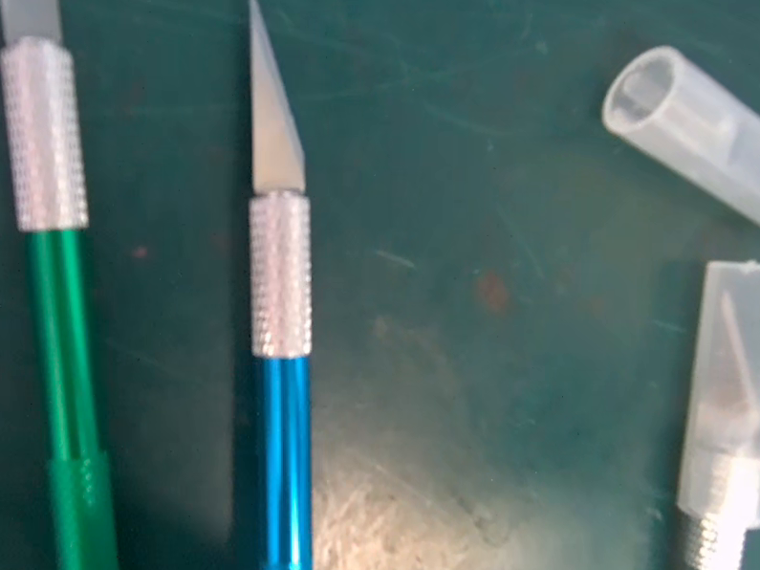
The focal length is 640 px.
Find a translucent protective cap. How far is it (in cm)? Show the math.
Location: (743, 332)
Edge pixels: (718, 523), (752, 263)
Size in pixels = √((752 - 718)² + (523 - 263)²) = 262 px
Actual size ≈ 4.1 cm
Depth = focal length · actual size / size in pixels = 640 · 4.1 / 262 = 10.0 cm
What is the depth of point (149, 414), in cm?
8.7
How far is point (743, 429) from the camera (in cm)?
10.5
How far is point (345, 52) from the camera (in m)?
0.088
